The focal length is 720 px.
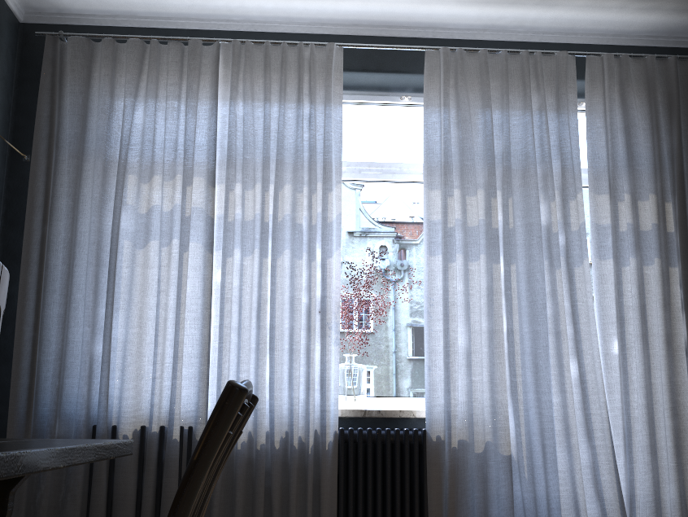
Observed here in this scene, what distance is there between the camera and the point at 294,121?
3852 mm

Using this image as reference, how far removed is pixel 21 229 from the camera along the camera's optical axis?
3.80 meters

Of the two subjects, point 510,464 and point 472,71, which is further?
point 472,71

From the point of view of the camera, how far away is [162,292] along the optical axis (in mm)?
3599

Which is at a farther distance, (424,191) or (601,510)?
(424,191)

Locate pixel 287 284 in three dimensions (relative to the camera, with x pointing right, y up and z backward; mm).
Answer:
(-288, -133, -3660)

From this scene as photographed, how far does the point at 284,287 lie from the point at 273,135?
0.82 meters

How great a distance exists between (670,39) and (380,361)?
2.52 meters

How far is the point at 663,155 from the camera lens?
154 inches

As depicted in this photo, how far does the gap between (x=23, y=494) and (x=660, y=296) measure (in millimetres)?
3323

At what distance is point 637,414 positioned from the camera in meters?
3.59

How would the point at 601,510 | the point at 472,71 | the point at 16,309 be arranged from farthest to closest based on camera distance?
the point at 472,71 > the point at 16,309 > the point at 601,510

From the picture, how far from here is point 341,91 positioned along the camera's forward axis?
392 centimetres

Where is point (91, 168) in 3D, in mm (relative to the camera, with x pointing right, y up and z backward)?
(-1313, 469, -3747)

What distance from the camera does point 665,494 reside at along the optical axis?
3.51 m

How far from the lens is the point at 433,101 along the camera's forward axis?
3.94 metres

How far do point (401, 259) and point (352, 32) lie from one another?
132 cm

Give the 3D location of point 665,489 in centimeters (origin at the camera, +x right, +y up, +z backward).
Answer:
(157, -113, -351)

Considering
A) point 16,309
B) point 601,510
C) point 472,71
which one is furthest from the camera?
point 472,71

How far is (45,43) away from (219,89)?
94 cm

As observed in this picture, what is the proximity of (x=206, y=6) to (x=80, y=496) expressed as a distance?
263 centimetres

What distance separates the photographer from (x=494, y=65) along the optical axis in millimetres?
4010

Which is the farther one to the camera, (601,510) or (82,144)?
(82,144)
